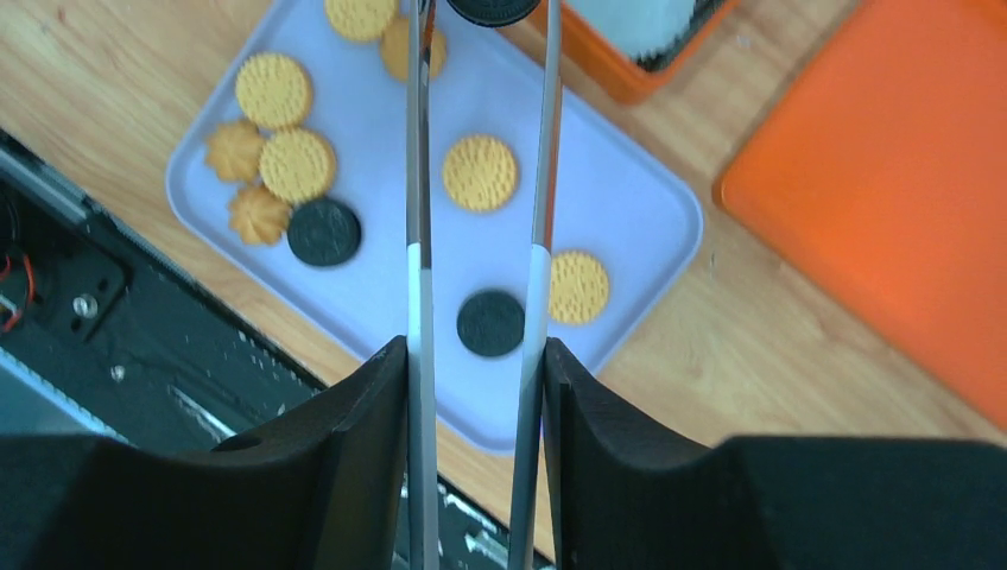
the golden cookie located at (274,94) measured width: 2.0 inches
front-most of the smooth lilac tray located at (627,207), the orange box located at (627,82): the orange box
